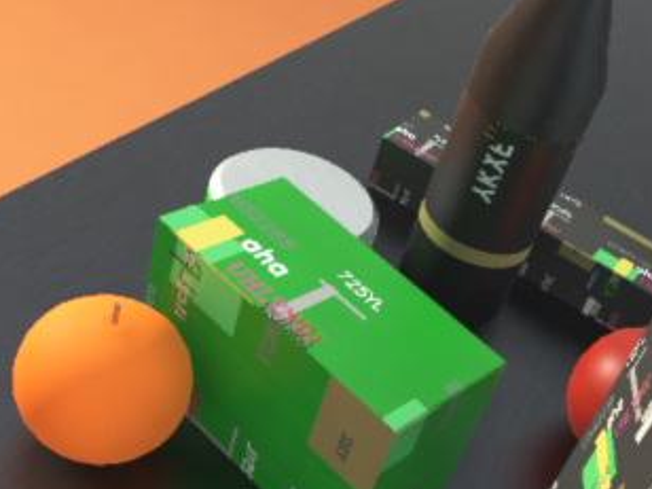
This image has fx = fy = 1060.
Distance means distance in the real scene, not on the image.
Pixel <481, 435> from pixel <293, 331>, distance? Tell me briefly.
Looks like 14.0 centimetres.
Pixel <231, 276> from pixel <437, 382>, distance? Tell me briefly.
Looks like 8.6 centimetres.
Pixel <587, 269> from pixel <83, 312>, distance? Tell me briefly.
Looks like 28.2 centimetres.
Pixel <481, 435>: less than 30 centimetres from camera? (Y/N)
N
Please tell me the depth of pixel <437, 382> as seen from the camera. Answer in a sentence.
It's roughly 38.3 centimetres from the lens.
